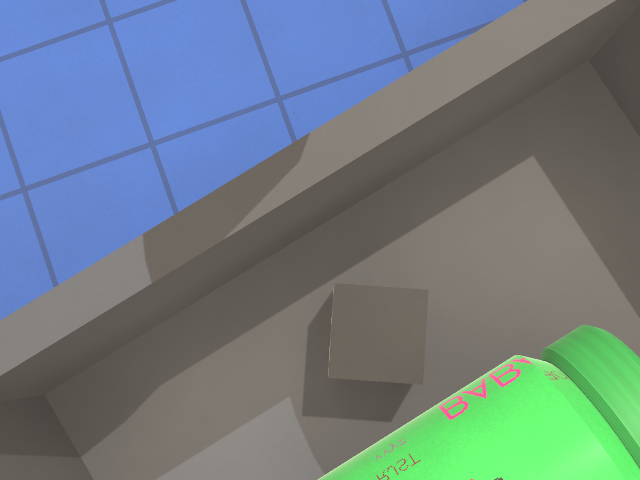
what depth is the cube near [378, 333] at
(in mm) Depth: 248 mm.
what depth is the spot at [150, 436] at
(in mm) Depth: 269 mm.
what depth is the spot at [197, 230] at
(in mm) Depth: 203 mm.
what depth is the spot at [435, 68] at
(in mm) Depth: 207 mm.
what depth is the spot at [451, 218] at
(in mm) Depth: 276 mm.
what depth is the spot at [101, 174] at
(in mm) Depth: 281 mm.
